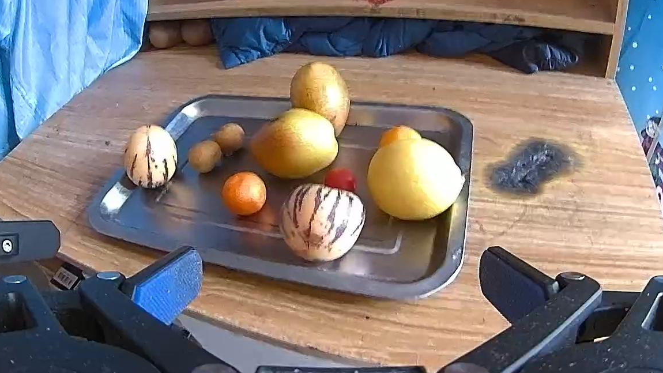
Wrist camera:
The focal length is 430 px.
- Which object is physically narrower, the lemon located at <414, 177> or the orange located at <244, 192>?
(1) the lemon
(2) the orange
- (2) the orange
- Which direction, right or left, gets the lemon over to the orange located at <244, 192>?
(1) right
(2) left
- (2) left
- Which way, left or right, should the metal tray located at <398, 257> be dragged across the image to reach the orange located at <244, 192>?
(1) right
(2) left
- (2) left
